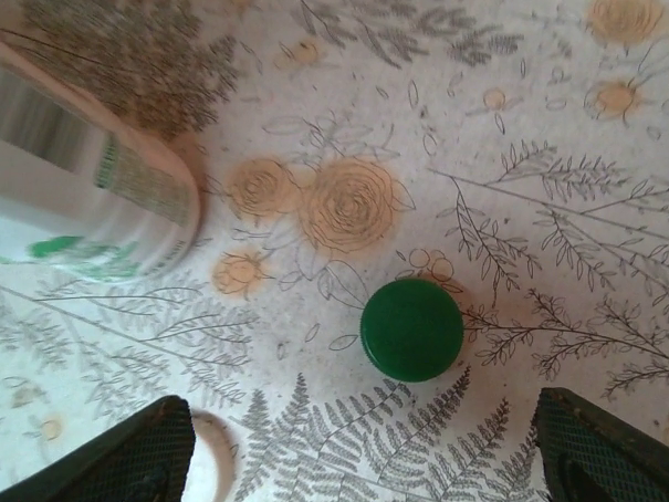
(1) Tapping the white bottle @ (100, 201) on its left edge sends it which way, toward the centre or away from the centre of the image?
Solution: toward the centre
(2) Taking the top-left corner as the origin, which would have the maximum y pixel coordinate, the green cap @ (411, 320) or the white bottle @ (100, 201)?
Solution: the green cap
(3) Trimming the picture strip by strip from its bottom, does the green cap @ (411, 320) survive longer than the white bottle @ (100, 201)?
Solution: no
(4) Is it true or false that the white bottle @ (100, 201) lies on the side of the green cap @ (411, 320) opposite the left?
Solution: false
